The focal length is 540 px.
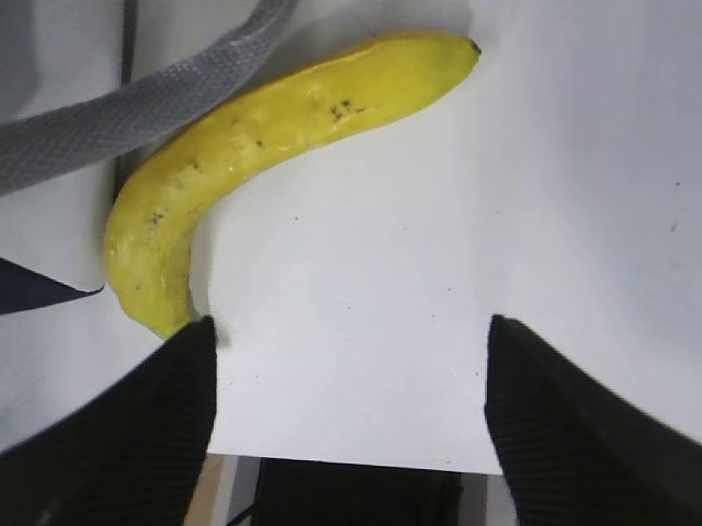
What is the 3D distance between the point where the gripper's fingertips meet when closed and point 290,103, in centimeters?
12.9

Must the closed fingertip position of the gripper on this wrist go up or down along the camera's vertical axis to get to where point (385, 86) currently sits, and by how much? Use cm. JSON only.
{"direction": "up", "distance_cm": 8.7}

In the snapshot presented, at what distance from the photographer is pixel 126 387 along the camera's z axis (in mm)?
89

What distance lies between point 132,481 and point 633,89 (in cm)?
23.7

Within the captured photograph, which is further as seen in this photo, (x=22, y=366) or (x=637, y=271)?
(x=22, y=366)

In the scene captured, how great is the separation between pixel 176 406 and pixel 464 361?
20.9cm

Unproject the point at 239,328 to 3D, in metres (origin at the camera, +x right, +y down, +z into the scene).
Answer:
(-0.065, 0.049, 0.307)

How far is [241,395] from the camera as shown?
319 millimetres

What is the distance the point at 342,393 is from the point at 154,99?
0.193m

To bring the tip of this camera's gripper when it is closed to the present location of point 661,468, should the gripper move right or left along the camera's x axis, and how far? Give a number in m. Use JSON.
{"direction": "right", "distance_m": 0.039}

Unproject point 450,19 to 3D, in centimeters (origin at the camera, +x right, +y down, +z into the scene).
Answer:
(4.3, -10.0, 24.1)

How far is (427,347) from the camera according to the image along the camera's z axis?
284 mm

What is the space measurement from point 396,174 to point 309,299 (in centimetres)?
8.4

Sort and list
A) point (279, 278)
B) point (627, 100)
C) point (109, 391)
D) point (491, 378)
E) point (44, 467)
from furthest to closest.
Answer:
point (279, 278) → point (627, 100) → point (491, 378) → point (109, 391) → point (44, 467)

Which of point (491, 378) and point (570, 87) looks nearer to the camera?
point (491, 378)

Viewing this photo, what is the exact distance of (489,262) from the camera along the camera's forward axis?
264 mm

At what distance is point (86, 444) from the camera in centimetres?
7.3

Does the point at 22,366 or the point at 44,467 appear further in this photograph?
the point at 22,366

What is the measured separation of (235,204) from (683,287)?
0.222 m

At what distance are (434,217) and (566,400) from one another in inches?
7.26

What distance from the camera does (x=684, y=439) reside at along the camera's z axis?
2.96 inches

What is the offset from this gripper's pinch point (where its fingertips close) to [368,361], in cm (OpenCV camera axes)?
(0.9, 3.9, 17.3)

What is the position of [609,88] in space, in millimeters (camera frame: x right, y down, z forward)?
(110, -67, 233)

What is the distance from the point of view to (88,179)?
22.5 centimetres

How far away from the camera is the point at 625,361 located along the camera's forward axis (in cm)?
26.2

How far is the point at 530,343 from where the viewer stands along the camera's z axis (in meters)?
0.104

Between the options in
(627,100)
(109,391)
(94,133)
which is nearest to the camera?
(109,391)
